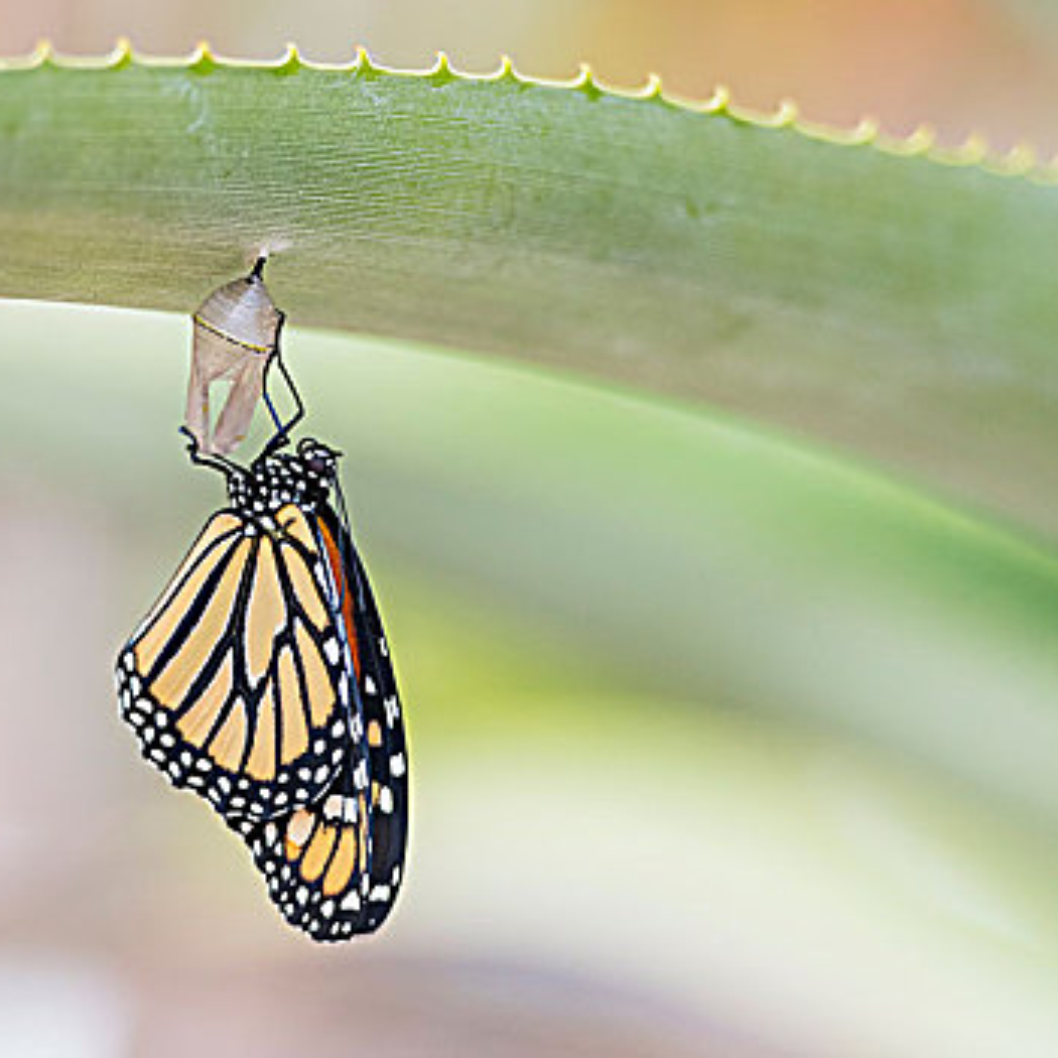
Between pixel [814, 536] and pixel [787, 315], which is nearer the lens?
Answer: That would be pixel [787, 315].
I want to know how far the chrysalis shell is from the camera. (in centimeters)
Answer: 27 centimetres from the camera.
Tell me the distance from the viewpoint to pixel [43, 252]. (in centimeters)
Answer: 25 centimetres or so.
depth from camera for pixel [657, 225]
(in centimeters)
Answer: It's about 27 centimetres away.
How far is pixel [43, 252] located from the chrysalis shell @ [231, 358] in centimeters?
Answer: Close to 3 centimetres.
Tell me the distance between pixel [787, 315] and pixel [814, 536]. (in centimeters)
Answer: roughly 8 centimetres
